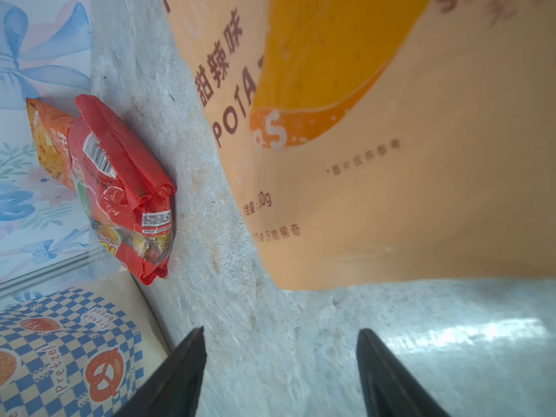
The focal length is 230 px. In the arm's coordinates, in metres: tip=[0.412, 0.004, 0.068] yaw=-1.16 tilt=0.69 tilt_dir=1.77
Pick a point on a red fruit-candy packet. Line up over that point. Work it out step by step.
Red fruit-candy packet: at (124, 186)
Where the gripper would land: (346, 277)
Offset right in the image ≈ -0.199 m
Offset up in the image ≈ 0.027 m
Image right, in the arm's axes = (cos(yaw), sin(yaw)) = (cos(-1.16), sin(-1.16)) = (0.399, -0.917)
Image up, in the arm's axes = (-sin(yaw), cos(yaw)) = (0.917, 0.399)
Move = offset right * image right + offset up * image up = -0.199 * (0.399, -0.917) + 0.027 * (0.917, 0.399) = (-0.055, 0.193) m
Goal = tip + move = (0.412, 0.004) + (-0.055, 0.193) = (0.357, 0.197) m
Distance to move = sqrt((-0.055)^2 + 0.193^2) = 0.201 m
Lined up already (within 0.02 m)? 0.201 >= 0.02, so no
